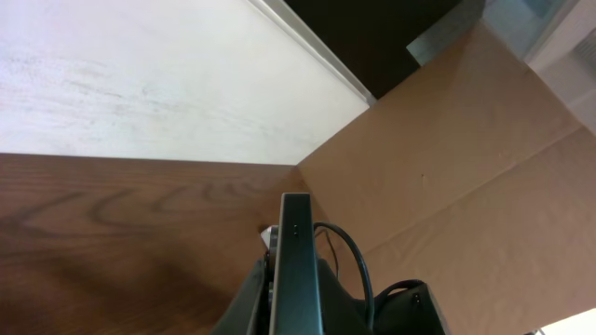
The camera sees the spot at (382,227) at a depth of 1.03 metres.
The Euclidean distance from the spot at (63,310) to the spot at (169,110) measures 0.31 metres.
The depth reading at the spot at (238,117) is 0.65 metres.
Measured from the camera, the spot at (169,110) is 0.50 metres away.
